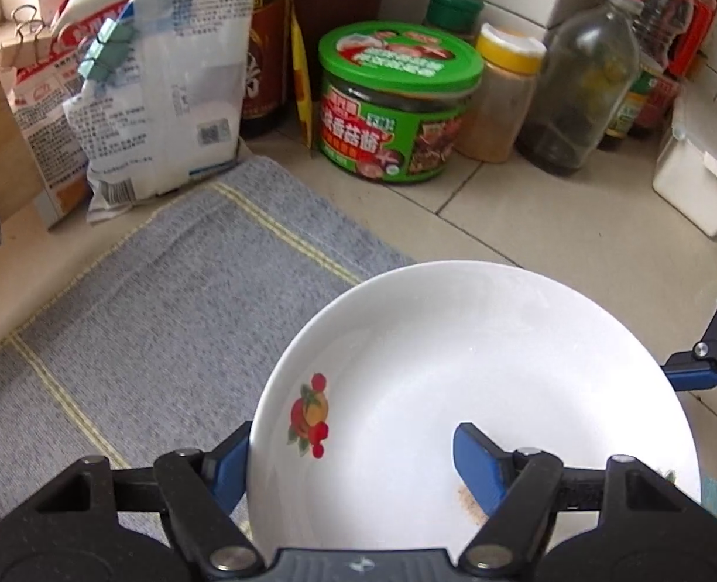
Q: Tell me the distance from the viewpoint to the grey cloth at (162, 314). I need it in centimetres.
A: 20.2 centimetres
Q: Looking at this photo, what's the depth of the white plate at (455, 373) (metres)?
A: 0.175 metres
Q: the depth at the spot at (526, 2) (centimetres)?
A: 26.1 centimetres
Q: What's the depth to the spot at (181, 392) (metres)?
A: 0.181 metres
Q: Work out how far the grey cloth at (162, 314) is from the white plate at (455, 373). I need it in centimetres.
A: 14.2 centimetres
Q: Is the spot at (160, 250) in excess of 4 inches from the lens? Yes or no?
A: yes
